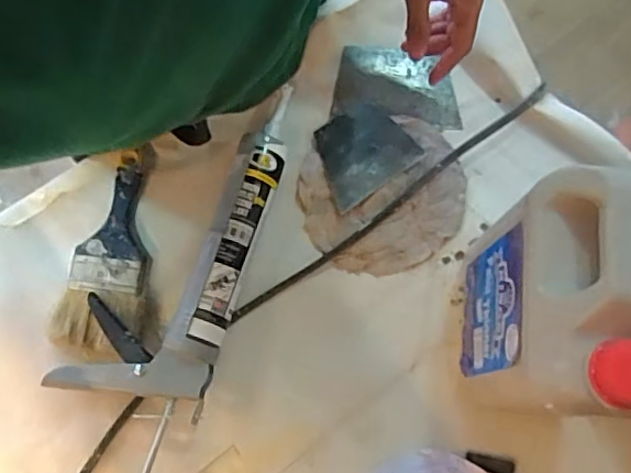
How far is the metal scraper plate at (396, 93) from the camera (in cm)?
70.7
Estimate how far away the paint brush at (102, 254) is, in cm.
63.4
